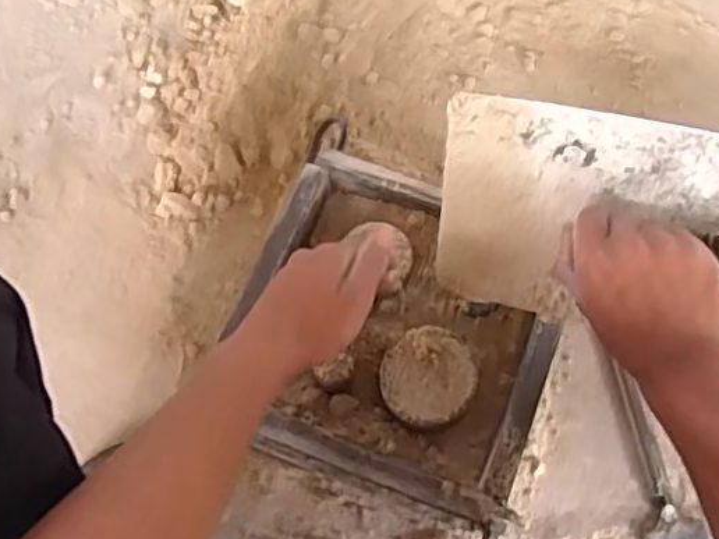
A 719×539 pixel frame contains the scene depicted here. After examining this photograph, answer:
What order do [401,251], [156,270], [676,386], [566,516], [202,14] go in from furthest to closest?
[202,14] > [156,270] > [566,516] > [401,251] > [676,386]

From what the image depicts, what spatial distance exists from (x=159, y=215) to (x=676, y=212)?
1.587ft

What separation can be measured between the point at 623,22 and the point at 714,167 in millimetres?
418

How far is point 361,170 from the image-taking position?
26.58 inches

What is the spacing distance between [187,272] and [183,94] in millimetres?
191

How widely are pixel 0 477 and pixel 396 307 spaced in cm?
34.5

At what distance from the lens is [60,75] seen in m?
0.824

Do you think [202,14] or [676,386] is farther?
[202,14]

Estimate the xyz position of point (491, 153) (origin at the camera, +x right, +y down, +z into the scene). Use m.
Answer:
(0.096, -0.084, 0.560)

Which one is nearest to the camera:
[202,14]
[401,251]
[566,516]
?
[401,251]

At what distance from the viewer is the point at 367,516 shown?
0.699 metres

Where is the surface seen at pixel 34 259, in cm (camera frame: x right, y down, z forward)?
(-30.3, -1.1, 76.8)

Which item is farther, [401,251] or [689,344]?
[401,251]

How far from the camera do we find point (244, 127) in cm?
79.4

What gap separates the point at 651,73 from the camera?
2.762 ft

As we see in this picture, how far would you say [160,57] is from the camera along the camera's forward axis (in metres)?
0.836

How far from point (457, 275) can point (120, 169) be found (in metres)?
0.378

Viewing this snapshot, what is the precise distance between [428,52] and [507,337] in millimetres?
335

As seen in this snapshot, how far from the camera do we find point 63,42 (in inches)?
32.81

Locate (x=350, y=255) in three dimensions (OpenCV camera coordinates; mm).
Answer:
(-5, -10, 538)

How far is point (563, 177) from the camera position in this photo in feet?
1.796

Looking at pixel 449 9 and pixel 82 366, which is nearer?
pixel 82 366

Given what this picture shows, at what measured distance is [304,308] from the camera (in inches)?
19.59
